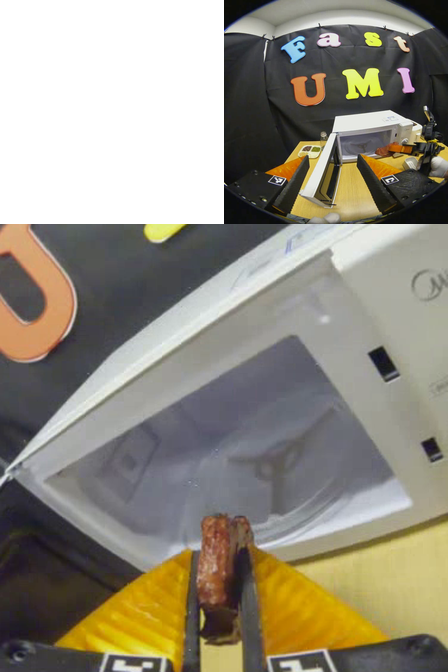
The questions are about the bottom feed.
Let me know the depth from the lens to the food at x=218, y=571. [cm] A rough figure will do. The camera is 12 centimetres from the food at x=218, y=571.
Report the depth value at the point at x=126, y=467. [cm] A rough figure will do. It's roughly 40 centimetres from the lens.
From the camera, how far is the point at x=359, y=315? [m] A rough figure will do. The camera is 0.15 metres from the point at x=359, y=315.
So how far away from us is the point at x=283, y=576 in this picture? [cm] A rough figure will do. The depth is 12 centimetres.
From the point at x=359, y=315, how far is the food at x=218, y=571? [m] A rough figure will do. Just about 0.13 metres.
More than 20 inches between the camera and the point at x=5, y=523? No
